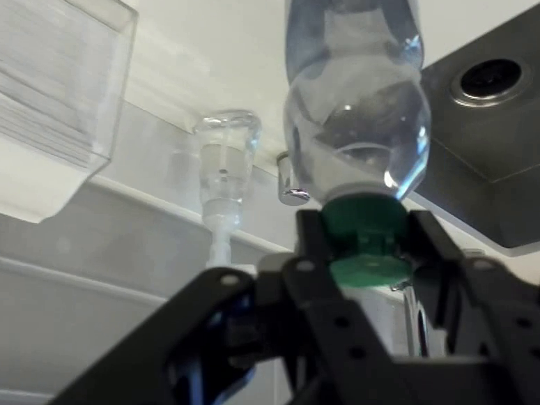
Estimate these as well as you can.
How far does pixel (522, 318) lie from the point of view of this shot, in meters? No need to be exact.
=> 0.10
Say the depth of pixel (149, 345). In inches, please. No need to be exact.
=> 4
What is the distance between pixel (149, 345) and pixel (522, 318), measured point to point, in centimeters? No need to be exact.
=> 7
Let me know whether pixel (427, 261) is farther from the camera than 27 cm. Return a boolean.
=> false
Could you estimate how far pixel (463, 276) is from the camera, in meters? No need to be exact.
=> 0.12
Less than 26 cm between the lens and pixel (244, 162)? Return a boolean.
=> false
